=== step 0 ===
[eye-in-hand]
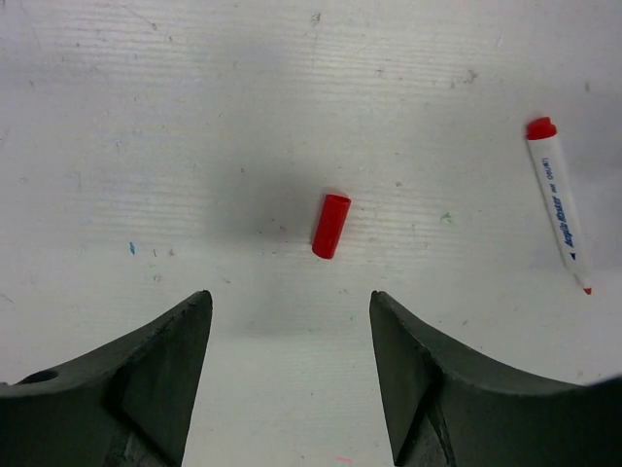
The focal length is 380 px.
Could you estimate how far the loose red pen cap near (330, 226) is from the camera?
0.183 meters
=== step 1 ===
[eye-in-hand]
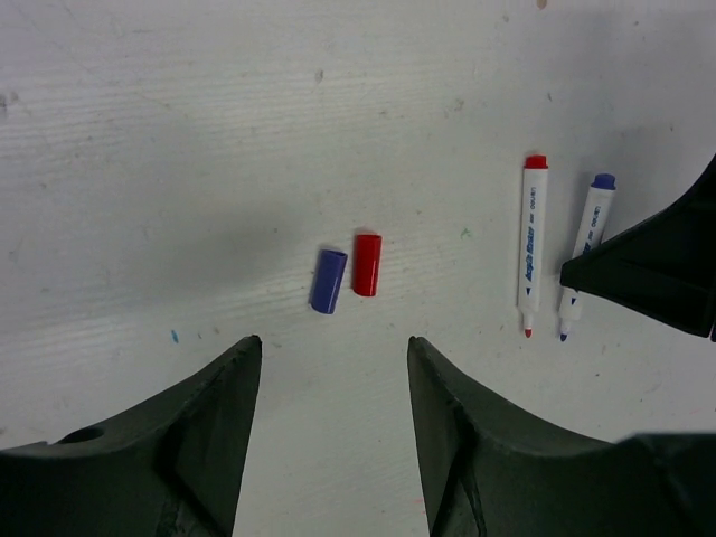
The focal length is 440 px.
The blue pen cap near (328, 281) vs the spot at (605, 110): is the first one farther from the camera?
No
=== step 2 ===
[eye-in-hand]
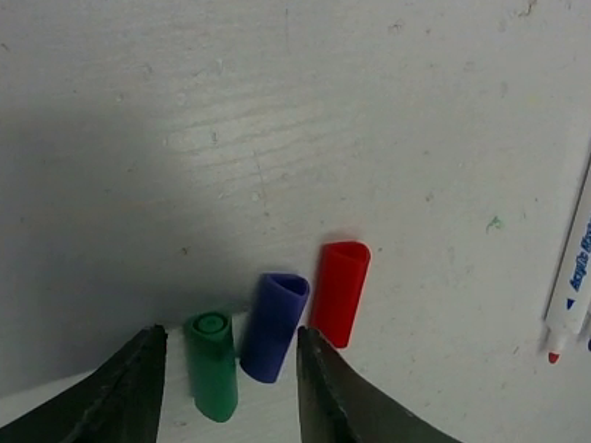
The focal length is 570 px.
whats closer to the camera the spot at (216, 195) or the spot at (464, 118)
The spot at (216, 195)
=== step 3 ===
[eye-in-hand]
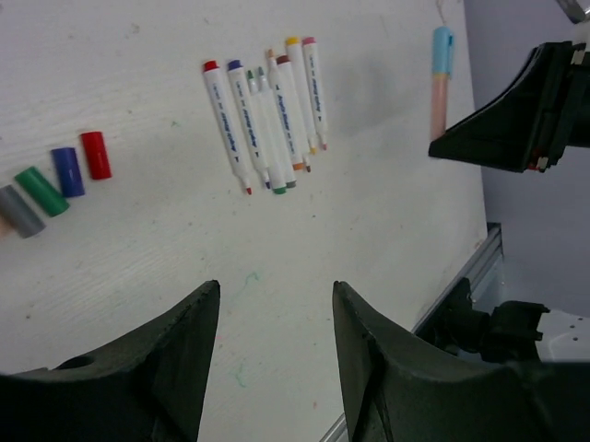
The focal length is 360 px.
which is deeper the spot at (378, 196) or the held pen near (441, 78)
The spot at (378, 196)
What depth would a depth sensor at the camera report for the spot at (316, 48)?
0.362 meters
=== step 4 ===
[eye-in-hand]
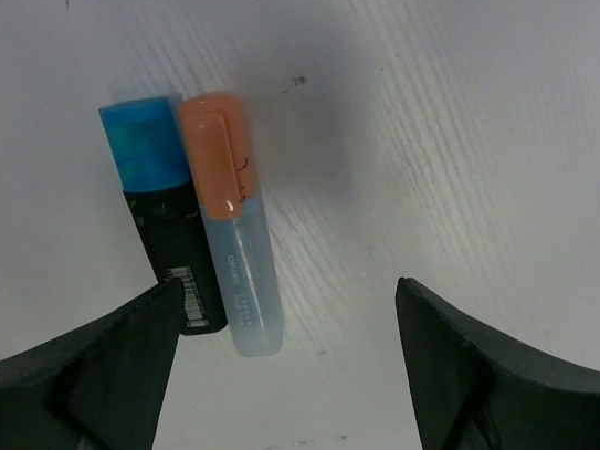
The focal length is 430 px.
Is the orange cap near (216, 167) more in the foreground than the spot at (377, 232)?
Yes
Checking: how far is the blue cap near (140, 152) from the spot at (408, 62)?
0.105 meters
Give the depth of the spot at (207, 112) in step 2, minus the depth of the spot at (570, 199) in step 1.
-0.137 meters
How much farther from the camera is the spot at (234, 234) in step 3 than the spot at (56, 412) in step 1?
0.128 meters
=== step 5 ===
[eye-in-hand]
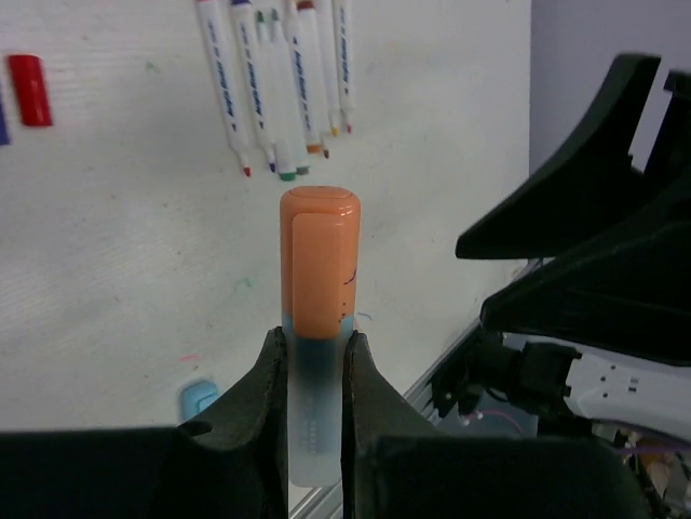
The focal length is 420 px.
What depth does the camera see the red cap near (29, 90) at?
0.191 meters
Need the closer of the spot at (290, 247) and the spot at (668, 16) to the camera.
The spot at (290, 247)
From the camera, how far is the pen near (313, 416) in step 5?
0.136 meters
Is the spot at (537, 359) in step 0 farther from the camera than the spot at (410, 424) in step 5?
Yes
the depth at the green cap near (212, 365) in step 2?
0.149 meters
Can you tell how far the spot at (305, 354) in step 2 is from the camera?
0.122 meters
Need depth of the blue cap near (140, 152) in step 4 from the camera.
0.162 meters
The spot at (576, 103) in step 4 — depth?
0.161 meters
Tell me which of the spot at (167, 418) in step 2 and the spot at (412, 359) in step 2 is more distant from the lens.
The spot at (412, 359) in step 2
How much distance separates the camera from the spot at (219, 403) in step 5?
0.084 meters
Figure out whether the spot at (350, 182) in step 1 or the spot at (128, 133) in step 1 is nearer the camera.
The spot at (128, 133) in step 1
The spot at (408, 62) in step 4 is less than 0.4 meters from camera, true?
Yes
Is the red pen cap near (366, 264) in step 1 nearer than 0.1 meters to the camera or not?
No
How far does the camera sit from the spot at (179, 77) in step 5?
0.247 meters
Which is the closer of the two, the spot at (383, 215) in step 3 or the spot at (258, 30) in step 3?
The spot at (258, 30) in step 3
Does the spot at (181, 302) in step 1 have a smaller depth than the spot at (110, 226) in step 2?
No
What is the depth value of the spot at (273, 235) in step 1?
0.203 meters
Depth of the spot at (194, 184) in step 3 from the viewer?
0.286 meters
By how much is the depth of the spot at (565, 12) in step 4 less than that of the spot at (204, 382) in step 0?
0.070 meters
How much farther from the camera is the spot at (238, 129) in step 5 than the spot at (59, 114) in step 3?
0.052 meters
